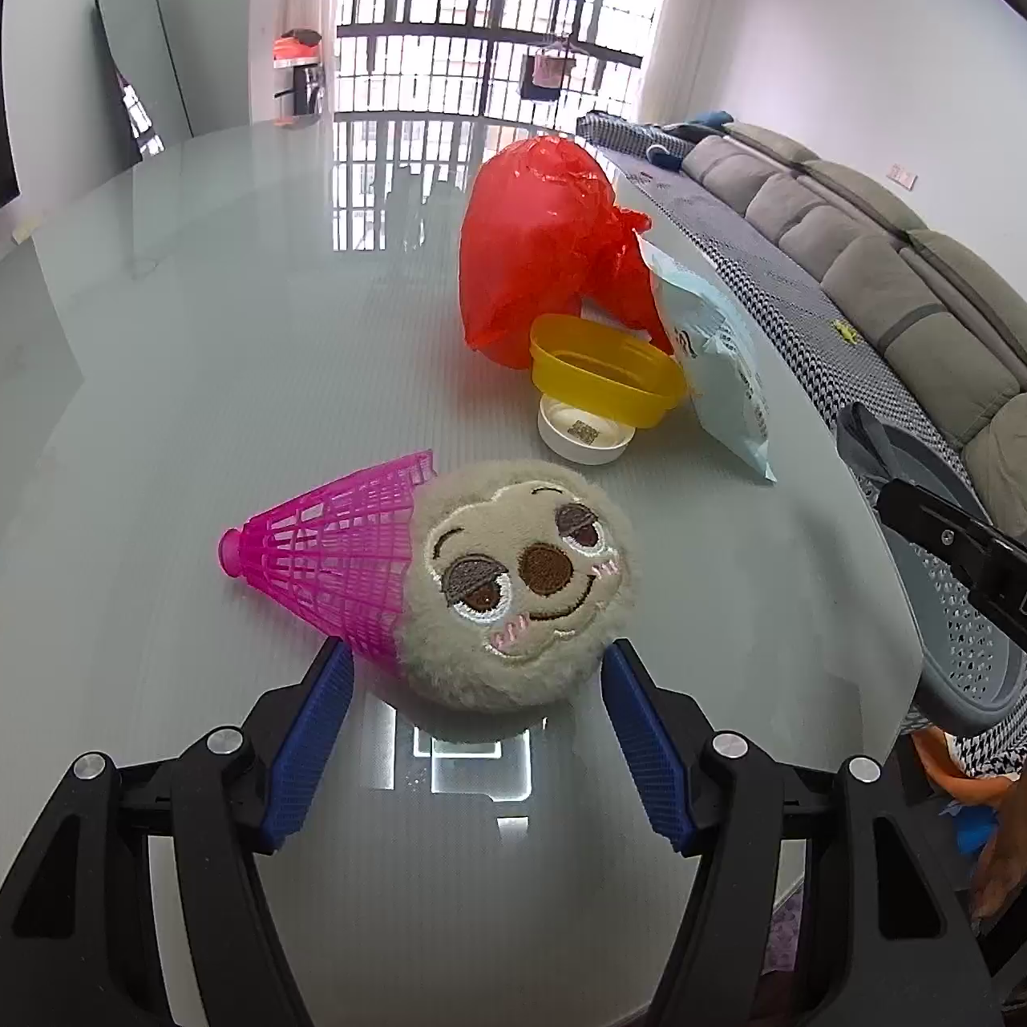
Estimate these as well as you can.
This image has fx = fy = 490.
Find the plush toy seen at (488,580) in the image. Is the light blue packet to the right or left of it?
Right
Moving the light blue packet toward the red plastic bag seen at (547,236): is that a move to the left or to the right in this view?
Left
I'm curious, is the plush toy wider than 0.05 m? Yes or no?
Yes
